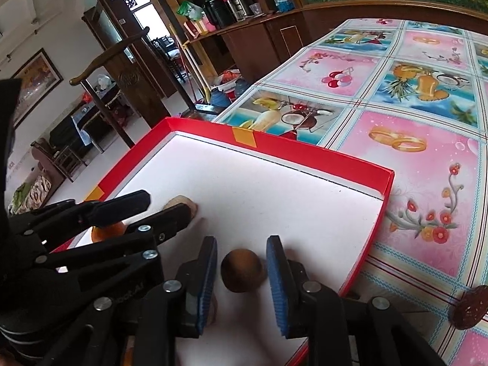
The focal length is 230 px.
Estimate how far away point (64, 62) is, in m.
3.13
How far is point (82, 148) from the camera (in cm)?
315.4
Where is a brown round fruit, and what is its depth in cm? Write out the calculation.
Pixel: (243, 272)
Edges: (222, 281), (260, 261)
Apparent size = sqrt((260 - 222)^2 + (281 - 261)^2) = 43 px
Physical size ≈ 2.3 cm
Distance from the camera = focal length * physical size / apparent size = 230 * 2.3 / 43 = 12.3 cm
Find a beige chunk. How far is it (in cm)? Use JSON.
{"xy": [193, 211], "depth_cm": 17.8}
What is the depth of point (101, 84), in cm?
283.8
